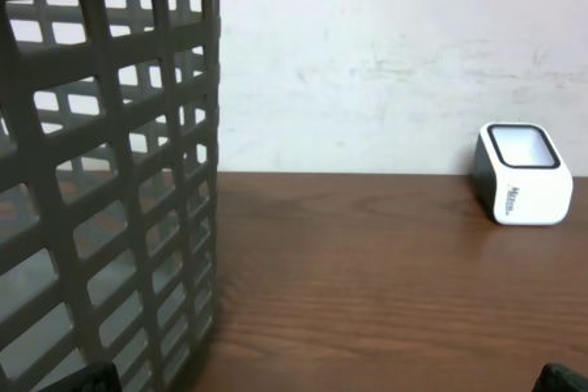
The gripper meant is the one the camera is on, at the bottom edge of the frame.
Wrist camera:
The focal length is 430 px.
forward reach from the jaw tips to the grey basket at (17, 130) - 44 millimetres
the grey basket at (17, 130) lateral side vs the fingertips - left
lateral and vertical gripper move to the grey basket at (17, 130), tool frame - 82 millimetres to the left, then 48 millimetres up
